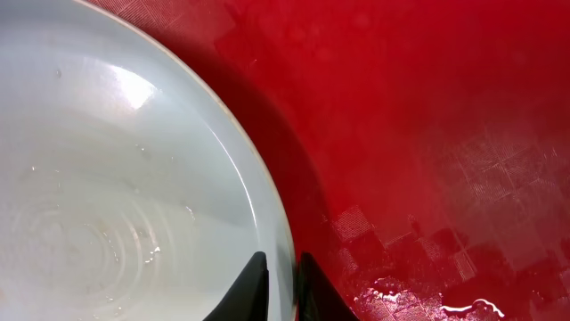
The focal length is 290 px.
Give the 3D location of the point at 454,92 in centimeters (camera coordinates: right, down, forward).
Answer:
(5.8, -2.3, 9.6)

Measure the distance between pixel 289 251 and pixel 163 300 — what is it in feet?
0.194

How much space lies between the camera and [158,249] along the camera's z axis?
0.116 metres

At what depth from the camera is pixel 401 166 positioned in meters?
0.103

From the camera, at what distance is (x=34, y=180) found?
0.357 feet

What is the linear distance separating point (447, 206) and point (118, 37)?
13.0 centimetres

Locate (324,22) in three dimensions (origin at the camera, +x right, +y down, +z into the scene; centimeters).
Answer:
(1.4, -4.4, 9.4)

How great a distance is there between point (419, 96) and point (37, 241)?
155 millimetres

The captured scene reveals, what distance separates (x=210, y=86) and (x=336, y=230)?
70mm

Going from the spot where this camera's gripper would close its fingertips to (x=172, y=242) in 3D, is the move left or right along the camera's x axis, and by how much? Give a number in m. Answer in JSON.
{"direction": "left", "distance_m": 0.044}

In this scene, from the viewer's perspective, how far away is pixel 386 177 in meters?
0.104

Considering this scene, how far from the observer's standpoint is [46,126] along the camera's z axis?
0.105 m

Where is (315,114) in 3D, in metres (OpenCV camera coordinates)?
(0.012, -0.016, 0.101)

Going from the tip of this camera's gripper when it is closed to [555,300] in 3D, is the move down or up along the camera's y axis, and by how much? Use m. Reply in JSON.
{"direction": "down", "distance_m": 0.020}

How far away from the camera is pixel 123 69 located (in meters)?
0.099

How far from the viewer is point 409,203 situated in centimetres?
10.6

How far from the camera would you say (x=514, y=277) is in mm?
111

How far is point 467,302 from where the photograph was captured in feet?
0.374

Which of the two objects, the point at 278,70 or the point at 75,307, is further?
the point at 75,307

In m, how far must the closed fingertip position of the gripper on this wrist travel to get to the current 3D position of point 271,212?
0.020

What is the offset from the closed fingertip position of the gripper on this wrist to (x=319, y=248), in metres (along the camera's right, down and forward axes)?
(0.015, 0.000, 0.017)

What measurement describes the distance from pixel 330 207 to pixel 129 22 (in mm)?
95

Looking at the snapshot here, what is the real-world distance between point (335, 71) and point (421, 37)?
29 millimetres

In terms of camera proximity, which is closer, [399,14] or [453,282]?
[399,14]

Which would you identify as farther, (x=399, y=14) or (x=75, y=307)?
(x=75, y=307)
